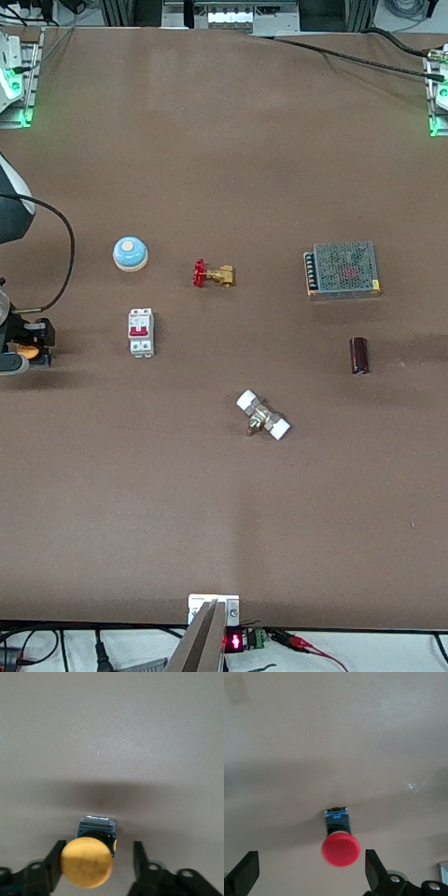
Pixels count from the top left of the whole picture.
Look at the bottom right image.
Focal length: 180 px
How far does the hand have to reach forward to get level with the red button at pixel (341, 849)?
About 0.023 m
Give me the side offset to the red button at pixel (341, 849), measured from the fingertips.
0.028 m to the right
